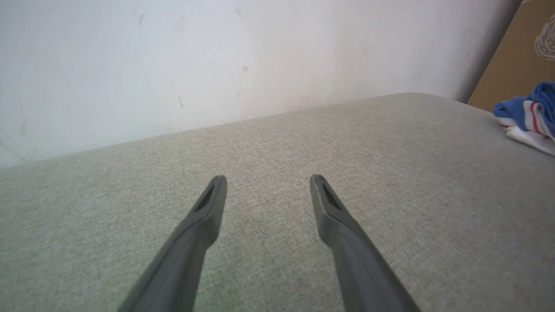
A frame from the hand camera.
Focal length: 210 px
Tell me how far into the scene pixel <177, 258> sits, measured from the camera. (Unit: cm) Digits only.
=> 6.4
What's the z-distance of pixel <101, 102> from the camera (cm)? Digits only.
=> 32.7
need distance pixel <324, 260> to pixel <128, 95>
(Unit: cm) Digits only.
=> 37.3
distance from camera to pixel <313, 82> (cm)? Digits only.
=> 49.1
I'm trying to figure out if pixel <324, 260> or pixel <329, 143> is closer to the camera. Which?
=> pixel <324, 260>
Can you measure pixel <254, 47> to pixel <313, 82> (cm)? Digits only.
=> 16.5
depth of pixel <128, 95>
(Unit: cm) Digits only.
=> 34.0
Give an estimate of the distance between pixel <329, 143> and pixel <101, 102>. (Unit: cm) Digits only.
=> 34.9
